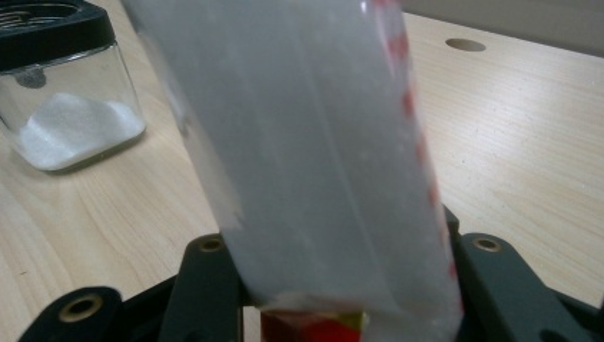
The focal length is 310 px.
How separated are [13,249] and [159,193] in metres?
0.072

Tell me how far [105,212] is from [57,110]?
65 mm

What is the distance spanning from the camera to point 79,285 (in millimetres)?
142

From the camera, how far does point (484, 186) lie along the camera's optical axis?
0.196 metres

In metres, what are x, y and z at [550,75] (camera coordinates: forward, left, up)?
(0.331, -0.266, 0.103)

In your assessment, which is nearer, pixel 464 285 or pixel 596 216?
pixel 464 285

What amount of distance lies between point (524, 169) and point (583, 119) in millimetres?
110

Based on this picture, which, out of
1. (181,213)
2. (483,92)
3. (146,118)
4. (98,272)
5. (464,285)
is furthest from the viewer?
(483,92)

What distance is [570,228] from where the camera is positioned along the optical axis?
0.567ft

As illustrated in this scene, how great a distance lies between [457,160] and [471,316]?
172mm

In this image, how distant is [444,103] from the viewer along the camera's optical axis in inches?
10.94

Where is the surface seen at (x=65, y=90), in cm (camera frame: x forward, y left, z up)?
(17.4, 13.4, 4.5)

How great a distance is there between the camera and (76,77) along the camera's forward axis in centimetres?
17.3

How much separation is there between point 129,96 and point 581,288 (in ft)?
0.901

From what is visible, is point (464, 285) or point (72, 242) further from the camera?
point (72, 242)

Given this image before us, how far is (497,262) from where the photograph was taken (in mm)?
68

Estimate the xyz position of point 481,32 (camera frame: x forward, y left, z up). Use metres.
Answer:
(0.435, -0.253, 0.196)

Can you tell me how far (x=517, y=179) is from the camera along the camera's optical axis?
202mm

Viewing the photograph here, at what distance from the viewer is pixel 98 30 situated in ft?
0.554

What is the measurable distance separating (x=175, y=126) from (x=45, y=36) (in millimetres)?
99

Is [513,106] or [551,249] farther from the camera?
[513,106]

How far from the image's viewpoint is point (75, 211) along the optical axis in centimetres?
17.6

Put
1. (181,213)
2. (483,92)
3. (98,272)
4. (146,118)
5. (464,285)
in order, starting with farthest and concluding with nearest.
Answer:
(483,92), (146,118), (181,213), (98,272), (464,285)
